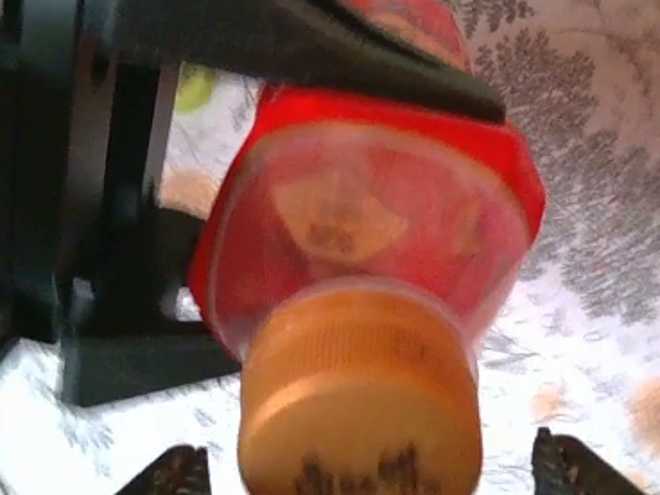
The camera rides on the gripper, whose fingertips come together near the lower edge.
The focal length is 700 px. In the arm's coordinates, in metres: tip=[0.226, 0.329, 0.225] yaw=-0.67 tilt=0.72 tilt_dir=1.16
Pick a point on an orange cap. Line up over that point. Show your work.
Orange cap: pixel (356, 420)
Spot straight below the gripper: (372, 473)
Gap right in the picture ≈ 0.002 m
Gap up in the picture ≈ 0.008 m
Picture right, in the arm's axes = (cos(yaw), sin(yaw)) = (cos(-0.67), sin(-0.67)) = (0.784, -0.621)
Picture up, in the arm's axes = (-sin(yaw), cos(yaw)) = (0.621, 0.784)
Move = gap right × picture right + gap up × picture up = 0.002 × (0.784, -0.621) + 0.008 × (0.621, 0.784) = (0.007, 0.005) m
Target = tip + move = (0.226, 0.329) + (0.007, 0.005) = (0.233, 0.334) m
Distance to move = √(0.007² + 0.005²) = 0.009 m
Lined up before moving (within 0.02 m)? 0.009 < 0.02, so yes
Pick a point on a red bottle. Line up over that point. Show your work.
Red bottle: pixel (375, 207)
Spot straight below the gripper: (372, 473)
Gap right in the picture ≈ 0.000 m
Gap up in the picture ≈ 0.041 m
Picture right, in the arm's axes = (cos(yaw), sin(yaw)) = (cos(-0.67), sin(-0.67)) = (0.784, -0.621)
Picture up, in the arm's axes = (-sin(yaw), cos(yaw)) = (0.621, 0.784)
Move = gap right × picture right + gap up × picture up = 0.000 × (0.784, -0.621) + 0.041 × (0.621, 0.784) = (0.025, 0.032) m
Target = tip + move = (0.226, 0.329) + (0.025, 0.032) = (0.251, 0.361) m
Distance to move = √(0.025² + 0.032²) = 0.041 m
Lined up before moving (within 0.02 m)? 0.041 ≥ 0.02, so no
